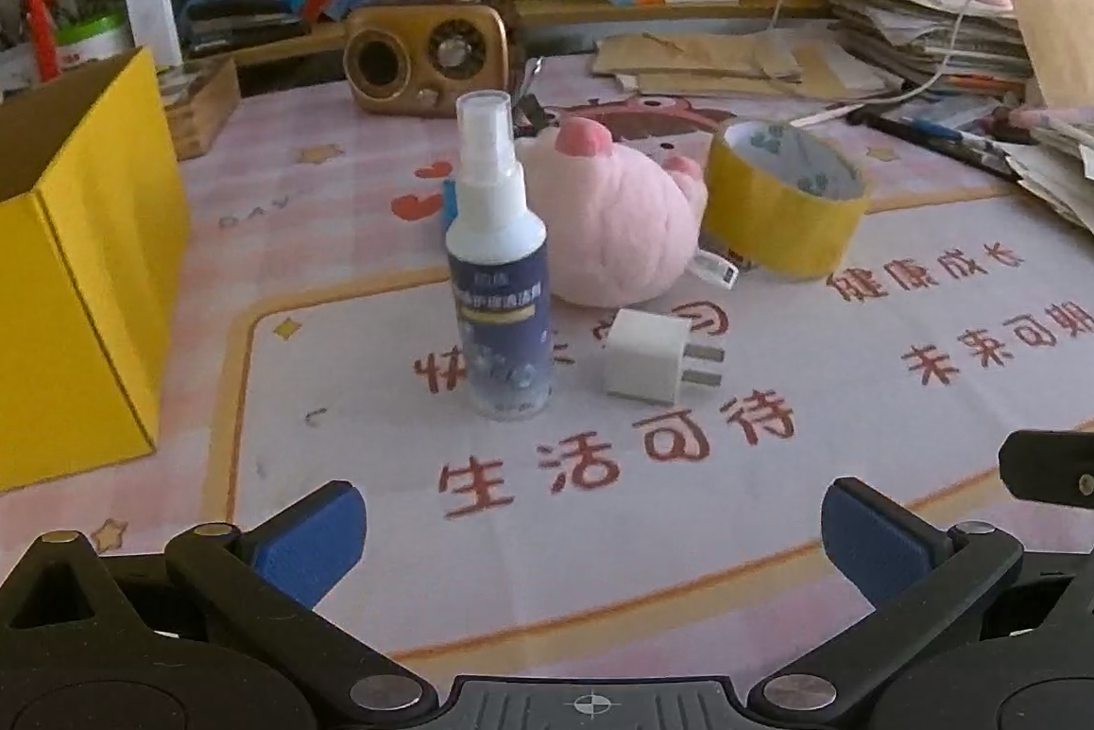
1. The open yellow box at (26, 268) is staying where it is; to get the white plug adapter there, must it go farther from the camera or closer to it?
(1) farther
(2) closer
2
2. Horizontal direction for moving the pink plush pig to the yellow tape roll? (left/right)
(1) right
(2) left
1
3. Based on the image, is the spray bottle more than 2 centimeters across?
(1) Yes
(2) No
1
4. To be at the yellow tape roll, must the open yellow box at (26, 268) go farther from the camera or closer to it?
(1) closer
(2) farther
2
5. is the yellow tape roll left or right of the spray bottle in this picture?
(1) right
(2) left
1
